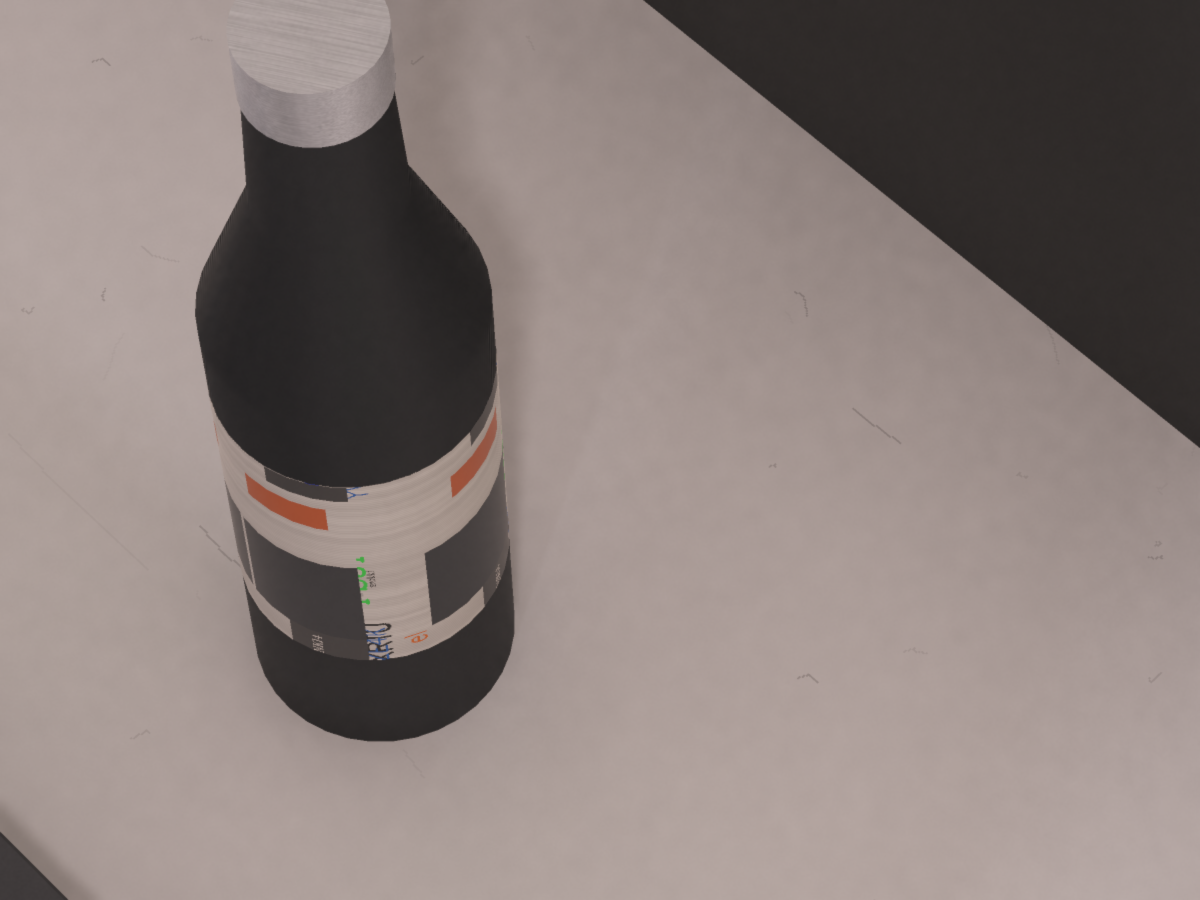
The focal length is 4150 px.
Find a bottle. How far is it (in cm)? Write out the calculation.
Location: (354, 390)
Edges: (206, 379), (496, 356)
Apparent size = √((496 - 206)² + (379 - 356)²) = 291 px
Physical size ≈ 5.9 cm
Depth = focal length × physical size / apparent size = 4150 × 5.9 / 291 = 84.1 cm
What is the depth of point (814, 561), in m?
0.96
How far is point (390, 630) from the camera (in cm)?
89.5
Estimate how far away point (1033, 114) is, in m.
0.93
